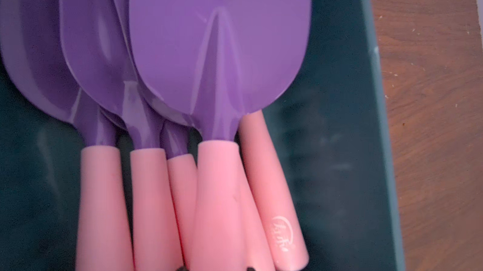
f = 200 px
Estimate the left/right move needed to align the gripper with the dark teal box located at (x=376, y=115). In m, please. right 0.080 meters
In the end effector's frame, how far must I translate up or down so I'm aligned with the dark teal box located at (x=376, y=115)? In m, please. up 0.059 meters
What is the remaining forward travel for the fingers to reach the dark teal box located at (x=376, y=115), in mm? 36 millimeters
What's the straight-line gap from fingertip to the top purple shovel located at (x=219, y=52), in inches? 3.6 inches
